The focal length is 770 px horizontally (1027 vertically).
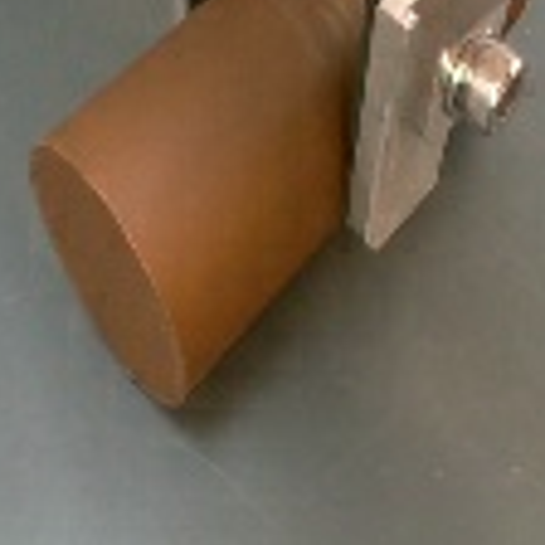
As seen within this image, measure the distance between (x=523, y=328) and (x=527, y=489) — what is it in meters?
0.03

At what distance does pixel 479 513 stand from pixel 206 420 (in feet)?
0.17

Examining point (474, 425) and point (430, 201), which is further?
point (430, 201)

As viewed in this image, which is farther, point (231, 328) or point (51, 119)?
point (51, 119)

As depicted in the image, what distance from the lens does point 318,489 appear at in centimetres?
13.7

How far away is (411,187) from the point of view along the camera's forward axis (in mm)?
137

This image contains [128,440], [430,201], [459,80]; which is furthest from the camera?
[430,201]

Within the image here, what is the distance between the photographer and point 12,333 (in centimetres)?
14.8

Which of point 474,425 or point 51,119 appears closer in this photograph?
point 474,425

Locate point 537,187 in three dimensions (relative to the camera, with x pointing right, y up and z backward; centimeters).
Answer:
(5.8, 1.4, -16.9)

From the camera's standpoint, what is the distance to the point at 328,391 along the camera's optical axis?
0.14 m

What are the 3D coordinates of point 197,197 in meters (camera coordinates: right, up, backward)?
(-0.012, 0.009, -0.119)

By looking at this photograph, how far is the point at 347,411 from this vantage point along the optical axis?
144 millimetres

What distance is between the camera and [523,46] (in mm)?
187

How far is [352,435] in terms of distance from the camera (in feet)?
0.46

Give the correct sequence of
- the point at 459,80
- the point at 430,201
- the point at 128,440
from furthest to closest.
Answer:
1. the point at 430,201
2. the point at 128,440
3. the point at 459,80

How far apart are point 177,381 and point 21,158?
64 mm

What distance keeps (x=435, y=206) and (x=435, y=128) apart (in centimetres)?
3.7

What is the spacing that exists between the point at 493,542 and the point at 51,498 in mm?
78

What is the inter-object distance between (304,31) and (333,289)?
41 millimetres

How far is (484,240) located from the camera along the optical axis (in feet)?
0.53

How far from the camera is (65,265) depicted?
0.473ft

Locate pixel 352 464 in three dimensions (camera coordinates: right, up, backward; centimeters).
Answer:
(1.4, -2.6, -13.9)
